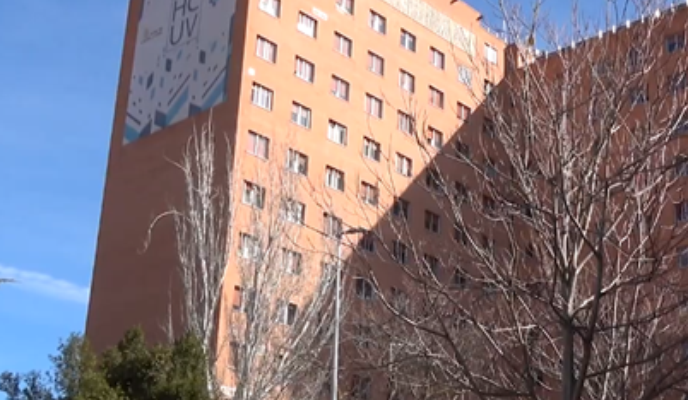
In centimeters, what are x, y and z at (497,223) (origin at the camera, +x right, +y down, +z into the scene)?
(234, 35, 1657)

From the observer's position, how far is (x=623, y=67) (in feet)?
45.4

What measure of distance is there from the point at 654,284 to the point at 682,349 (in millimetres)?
1432

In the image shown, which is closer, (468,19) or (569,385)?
(569,385)

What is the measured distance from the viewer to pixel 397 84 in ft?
186

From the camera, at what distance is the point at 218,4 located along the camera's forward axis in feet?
172

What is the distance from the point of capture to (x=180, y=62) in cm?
5344

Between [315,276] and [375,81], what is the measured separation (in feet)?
69.7

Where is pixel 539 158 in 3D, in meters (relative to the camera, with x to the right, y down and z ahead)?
(2.51, -0.54, 13.88)

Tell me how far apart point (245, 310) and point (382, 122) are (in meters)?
24.2

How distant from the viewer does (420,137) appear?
15083 mm

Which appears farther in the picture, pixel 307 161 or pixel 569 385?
pixel 307 161

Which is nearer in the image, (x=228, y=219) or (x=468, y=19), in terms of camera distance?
(x=228, y=219)

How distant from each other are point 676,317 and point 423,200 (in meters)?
34.4

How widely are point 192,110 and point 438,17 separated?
17.4 meters

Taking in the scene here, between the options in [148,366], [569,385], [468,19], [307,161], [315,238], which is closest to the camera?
[569,385]

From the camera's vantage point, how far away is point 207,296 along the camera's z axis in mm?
33250

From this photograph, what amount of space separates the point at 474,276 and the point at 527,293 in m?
2.47

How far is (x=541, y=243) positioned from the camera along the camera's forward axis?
49.3 ft

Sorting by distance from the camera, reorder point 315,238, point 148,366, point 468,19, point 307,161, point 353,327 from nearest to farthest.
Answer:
point 148,366
point 353,327
point 315,238
point 307,161
point 468,19

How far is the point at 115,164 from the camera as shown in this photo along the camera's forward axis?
177 feet

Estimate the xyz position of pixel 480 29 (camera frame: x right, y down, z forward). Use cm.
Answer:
(766, -958, 6141)

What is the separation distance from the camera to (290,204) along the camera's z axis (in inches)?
1324
